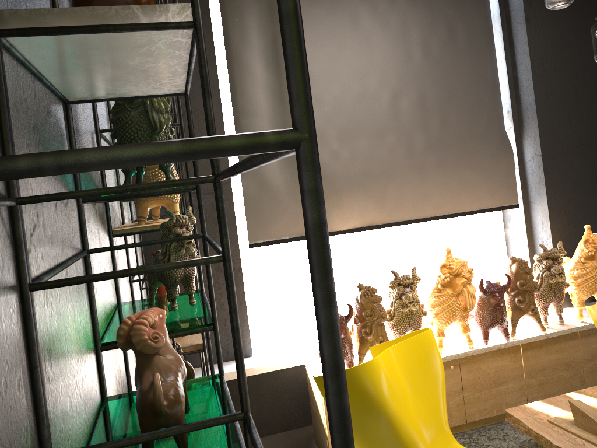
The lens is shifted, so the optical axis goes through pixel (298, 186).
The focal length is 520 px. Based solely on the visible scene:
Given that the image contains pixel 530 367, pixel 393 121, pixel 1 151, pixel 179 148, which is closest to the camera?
pixel 179 148

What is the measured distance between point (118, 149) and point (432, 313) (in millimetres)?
3279

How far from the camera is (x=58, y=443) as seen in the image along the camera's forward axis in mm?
751

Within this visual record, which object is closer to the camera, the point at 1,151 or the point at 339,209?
the point at 1,151

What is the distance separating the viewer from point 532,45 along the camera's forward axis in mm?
3911

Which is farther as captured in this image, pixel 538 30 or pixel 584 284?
pixel 538 30

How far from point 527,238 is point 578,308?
719mm

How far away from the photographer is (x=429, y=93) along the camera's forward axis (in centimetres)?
394

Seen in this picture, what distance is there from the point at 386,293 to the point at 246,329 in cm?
120

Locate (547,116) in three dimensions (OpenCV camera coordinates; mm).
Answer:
(1893, -534, 3926)

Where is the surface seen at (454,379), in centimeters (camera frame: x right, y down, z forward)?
(98, 121, 325)

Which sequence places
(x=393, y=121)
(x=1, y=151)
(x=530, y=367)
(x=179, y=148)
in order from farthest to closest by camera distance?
1. (x=393, y=121)
2. (x=530, y=367)
3. (x=1, y=151)
4. (x=179, y=148)

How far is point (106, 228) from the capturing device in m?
1.59

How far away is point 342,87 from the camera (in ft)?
12.3

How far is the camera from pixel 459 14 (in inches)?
158

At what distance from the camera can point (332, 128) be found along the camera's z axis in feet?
12.2

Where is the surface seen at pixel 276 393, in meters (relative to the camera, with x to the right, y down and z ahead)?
(-0.15, 1.44, 3.58)

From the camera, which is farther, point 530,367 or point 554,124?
point 554,124

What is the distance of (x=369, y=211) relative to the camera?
3.79 metres

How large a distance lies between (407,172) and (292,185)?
89cm

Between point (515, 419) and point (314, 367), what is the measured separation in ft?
3.88

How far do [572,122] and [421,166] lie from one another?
1.24 meters

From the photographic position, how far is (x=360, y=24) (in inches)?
150
